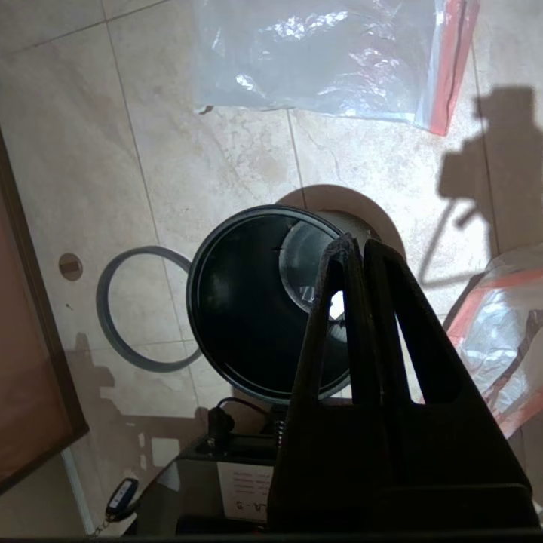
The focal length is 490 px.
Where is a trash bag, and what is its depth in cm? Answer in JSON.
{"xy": [335, 57], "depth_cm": 72.8}
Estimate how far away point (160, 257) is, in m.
0.955
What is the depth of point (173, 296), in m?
0.968
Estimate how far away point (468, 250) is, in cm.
80.3
